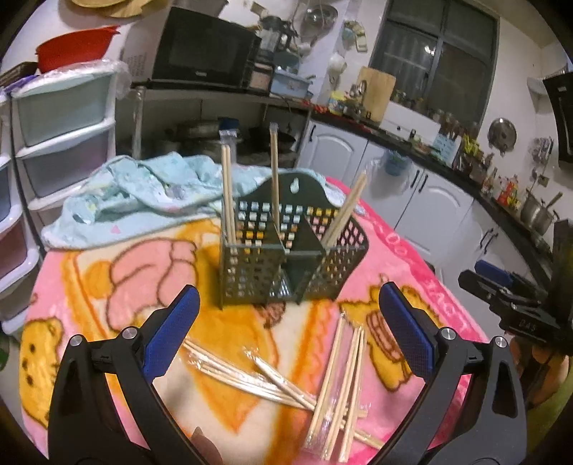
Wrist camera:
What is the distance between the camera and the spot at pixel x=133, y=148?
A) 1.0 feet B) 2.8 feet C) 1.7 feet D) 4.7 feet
C
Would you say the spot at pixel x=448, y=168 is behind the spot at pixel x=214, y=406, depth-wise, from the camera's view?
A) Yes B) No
A
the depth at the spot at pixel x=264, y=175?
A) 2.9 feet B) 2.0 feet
B
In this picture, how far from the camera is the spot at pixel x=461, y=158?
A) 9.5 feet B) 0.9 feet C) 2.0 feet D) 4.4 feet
D
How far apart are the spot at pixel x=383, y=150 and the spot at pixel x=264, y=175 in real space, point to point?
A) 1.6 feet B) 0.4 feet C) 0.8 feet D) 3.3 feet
D
